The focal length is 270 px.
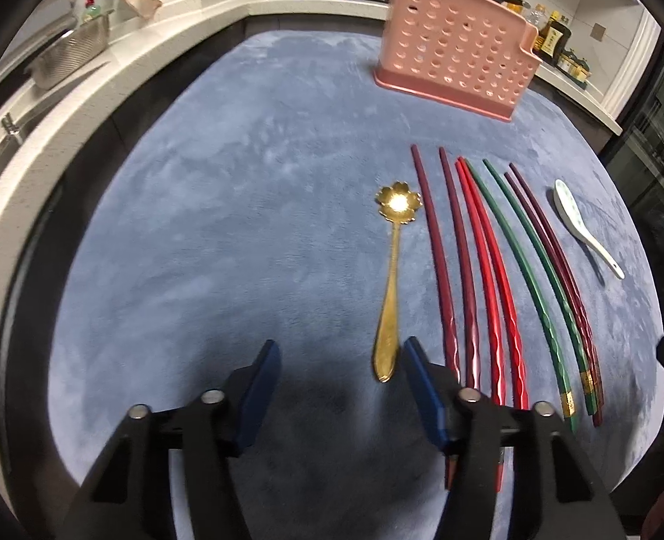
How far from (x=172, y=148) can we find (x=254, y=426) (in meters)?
0.224

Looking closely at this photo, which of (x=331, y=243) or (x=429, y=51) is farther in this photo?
(x=429, y=51)

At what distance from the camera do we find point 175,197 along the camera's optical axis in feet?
0.538

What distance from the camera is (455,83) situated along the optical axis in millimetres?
225

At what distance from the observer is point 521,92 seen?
0.703 ft

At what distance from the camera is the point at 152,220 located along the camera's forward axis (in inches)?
6.10

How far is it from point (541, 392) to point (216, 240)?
22.6cm

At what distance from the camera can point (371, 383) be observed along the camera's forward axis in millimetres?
123

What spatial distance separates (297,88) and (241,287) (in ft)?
0.725

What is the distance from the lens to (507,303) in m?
0.141

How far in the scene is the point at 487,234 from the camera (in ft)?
0.540

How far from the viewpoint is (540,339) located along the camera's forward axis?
0.135 m

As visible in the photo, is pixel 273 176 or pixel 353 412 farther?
pixel 273 176

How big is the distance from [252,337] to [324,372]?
1.57 inches

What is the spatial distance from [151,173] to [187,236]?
85mm

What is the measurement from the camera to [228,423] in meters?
0.065

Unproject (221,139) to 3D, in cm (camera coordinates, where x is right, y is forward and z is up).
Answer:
(-9.2, 19.2, 10.8)

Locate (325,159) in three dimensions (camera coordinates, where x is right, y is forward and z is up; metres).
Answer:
(-0.005, 0.185, 0.080)

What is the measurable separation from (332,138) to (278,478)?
0.744 ft

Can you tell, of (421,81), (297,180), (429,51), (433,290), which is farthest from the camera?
(421,81)

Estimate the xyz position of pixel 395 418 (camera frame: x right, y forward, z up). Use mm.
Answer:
(30, 115, -73)

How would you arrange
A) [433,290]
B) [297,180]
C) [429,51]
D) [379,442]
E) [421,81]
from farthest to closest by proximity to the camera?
[421,81]
[429,51]
[297,180]
[433,290]
[379,442]

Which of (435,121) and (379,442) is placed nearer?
(379,442)
